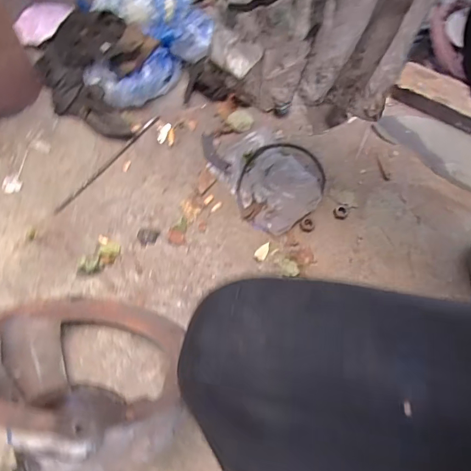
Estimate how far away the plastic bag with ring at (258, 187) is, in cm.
82.7
